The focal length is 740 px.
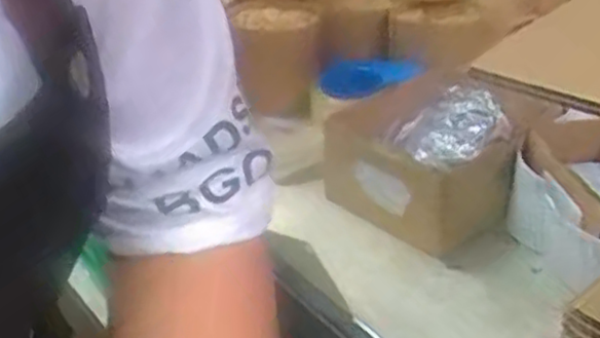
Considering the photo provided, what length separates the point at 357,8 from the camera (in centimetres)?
100.8

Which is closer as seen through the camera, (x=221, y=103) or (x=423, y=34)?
(x=221, y=103)

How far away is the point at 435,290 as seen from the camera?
2.075ft

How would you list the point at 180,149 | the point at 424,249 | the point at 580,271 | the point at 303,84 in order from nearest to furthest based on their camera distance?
the point at 180,149
the point at 580,271
the point at 424,249
the point at 303,84

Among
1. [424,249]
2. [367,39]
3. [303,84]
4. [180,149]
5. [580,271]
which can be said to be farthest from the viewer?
[367,39]

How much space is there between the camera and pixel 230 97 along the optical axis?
32.8cm

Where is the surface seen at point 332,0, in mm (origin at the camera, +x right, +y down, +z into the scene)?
(45, -233, 1021)

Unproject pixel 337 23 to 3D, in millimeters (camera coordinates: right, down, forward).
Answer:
(51, -198, 1005)

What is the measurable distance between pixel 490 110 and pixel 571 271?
0.232 metres

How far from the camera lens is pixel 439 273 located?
64.5 centimetres

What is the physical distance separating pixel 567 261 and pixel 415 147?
179mm

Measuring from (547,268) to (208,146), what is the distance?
1.341 feet

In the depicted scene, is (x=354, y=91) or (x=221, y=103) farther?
(x=354, y=91)

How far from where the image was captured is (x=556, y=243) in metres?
0.601

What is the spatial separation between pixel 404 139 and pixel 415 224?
0.103m

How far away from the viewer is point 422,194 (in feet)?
2.096

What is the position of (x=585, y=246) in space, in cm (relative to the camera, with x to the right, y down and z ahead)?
(21.6, 5.8, 55.4)

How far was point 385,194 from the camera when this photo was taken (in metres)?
0.682

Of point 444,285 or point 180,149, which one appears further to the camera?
point 444,285

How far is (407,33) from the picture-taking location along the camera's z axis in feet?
3.108

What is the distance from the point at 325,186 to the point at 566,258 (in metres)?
0.256

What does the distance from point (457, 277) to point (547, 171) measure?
0.390 feet

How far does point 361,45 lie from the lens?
0.972 m
